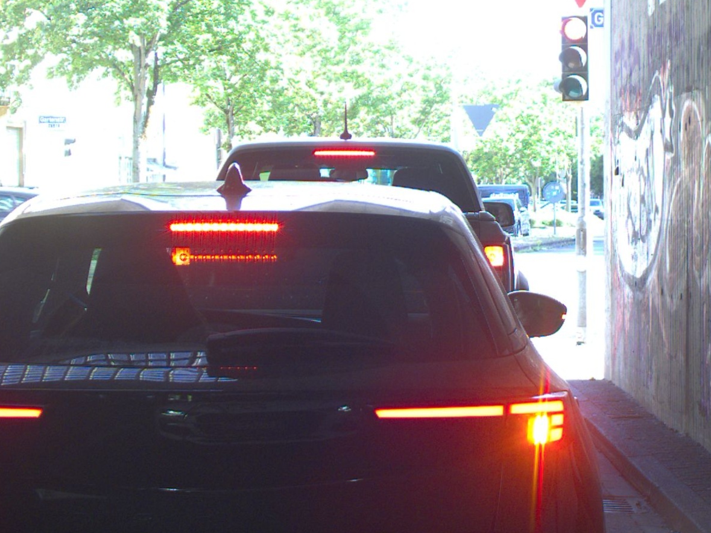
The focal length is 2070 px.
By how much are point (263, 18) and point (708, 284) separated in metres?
44.9

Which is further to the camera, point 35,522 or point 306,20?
point 306,20

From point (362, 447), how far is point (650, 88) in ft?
34.2

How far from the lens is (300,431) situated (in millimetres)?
4176

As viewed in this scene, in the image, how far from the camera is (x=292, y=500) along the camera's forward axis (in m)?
4.35

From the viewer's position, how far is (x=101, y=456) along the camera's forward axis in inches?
172

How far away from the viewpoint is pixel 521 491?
4472 millimetres

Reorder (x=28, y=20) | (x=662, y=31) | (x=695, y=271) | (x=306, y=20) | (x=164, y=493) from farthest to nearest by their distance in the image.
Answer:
(x=306, y=20) → (x=28, y=20) → (x=662, y=31) → (x=695, y=271) → (x=164, y=493)

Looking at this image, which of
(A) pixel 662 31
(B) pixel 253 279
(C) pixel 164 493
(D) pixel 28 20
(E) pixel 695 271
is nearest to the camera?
(C) pixel 164 493

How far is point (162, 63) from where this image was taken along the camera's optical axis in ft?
191

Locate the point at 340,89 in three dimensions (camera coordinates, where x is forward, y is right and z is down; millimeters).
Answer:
(79054, -577, -6738)

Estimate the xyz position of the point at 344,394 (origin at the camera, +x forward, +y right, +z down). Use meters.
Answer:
(4.42, -0.02, 0.27)

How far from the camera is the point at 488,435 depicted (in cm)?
440

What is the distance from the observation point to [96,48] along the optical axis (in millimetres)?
59361

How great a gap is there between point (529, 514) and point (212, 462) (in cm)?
68

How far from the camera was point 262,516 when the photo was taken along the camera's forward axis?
14.0ft

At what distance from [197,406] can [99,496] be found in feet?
0.97

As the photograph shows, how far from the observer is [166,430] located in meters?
4.33

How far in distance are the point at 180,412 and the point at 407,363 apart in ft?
1.85

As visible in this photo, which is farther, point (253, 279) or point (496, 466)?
point (253, 279)

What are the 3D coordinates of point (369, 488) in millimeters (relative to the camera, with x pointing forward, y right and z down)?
(4310, 30, 458)

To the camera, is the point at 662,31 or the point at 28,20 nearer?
the point at 662,31

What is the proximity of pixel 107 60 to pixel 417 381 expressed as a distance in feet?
190
